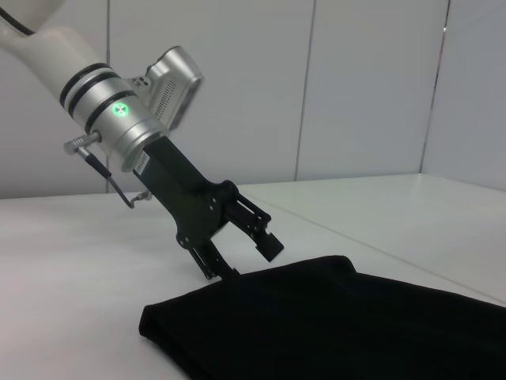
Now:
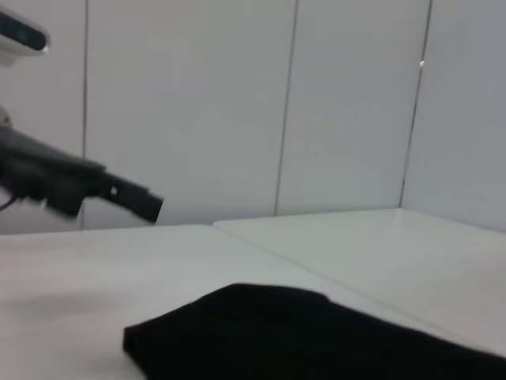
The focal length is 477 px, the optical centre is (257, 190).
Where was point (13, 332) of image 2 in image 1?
[51, 284]
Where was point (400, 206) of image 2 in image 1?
[421, 170]
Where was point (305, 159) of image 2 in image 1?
[325, 124]
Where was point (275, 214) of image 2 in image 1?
[295, 178]
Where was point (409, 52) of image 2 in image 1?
[432, 13]
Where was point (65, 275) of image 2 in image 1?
[96, 234]
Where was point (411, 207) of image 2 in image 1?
[432, 171]
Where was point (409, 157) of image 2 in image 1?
[430, 122]
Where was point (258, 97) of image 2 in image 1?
[278, 61]
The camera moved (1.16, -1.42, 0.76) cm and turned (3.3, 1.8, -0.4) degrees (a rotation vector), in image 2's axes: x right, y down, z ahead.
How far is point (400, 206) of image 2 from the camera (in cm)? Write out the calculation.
In image 1: (421, 170)
Lens distortion: small
Corrected for the turn = (421, 170) rotated by (-3.3, -1.8, 0.4) degrees = (404, 199)
Shift in y = 199 - 206 = -7 px, too small to triangulate
Depth by eye ≈ 124.4 cm
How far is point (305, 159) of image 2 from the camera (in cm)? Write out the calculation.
In image 1: (325, 124)
Lens distortion: small
Corrected for the turn = (325, 124) rotated by (-3.3, -1.8, 0.4) degrees = (310, 152)
Shift in y = 152 - 159 = -7 px, too small to triangulate
Depth by eye ≈ 104.8 cm
